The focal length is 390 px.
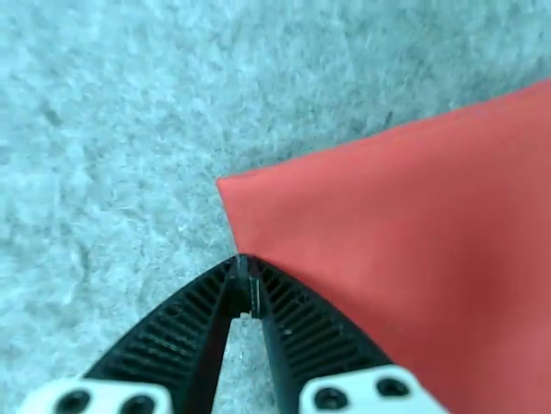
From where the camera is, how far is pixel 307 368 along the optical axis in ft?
0.274

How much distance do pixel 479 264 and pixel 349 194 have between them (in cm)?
4.9

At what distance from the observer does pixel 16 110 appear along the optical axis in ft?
0.398

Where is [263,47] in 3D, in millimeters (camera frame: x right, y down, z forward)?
(0, -47, 121)

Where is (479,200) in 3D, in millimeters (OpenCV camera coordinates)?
(70, 0, 127)

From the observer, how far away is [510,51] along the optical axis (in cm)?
12.5

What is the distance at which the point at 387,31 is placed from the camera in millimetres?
122

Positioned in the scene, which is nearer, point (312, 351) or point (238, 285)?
point (312, 351)

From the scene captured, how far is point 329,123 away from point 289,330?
6.6cm

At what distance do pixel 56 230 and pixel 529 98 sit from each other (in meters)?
0.156

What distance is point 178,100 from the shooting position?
12.2cm

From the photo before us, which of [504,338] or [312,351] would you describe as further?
[504,338]

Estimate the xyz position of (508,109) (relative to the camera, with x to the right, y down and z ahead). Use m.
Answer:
(0.076, -0.029, 0.123)

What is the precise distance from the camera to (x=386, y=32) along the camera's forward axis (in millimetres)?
122

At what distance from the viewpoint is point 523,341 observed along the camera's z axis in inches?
5.25

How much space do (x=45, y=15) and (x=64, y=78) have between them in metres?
0.019

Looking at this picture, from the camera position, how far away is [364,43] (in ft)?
0.400

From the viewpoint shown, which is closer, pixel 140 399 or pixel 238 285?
pixel 140 399

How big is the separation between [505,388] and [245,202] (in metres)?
0.112

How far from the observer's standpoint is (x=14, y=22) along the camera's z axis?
0.117 m

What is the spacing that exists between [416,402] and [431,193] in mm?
73
